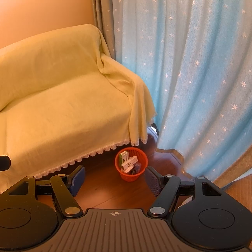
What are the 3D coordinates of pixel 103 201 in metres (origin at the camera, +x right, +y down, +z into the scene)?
(-0.147, 0.527, 0.919)

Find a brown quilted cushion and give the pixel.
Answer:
[247, 194]

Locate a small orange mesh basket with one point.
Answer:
[138, 174]

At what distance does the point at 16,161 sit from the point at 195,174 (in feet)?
3.682

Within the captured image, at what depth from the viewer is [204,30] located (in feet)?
1.464

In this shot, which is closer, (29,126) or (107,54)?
(29,126)

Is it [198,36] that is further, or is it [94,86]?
[94,86]

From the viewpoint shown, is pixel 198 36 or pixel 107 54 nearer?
pixel 198 36

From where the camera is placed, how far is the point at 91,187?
0.971 m

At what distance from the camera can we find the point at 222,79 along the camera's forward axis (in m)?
0.538

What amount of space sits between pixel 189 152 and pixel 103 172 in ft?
2.088

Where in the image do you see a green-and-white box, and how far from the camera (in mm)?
(123, 157), 953 mm

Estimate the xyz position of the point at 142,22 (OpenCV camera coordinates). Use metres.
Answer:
(0.118, -0.611, 0.700)

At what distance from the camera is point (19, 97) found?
2.706ft

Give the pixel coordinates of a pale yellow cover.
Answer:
[53,108]

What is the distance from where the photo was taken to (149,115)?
95.6 centimetres

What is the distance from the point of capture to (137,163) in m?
0.987

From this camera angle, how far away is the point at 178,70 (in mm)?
695

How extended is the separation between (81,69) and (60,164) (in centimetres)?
70.6

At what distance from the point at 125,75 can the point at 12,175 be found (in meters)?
0.915

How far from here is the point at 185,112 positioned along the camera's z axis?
0.766 m
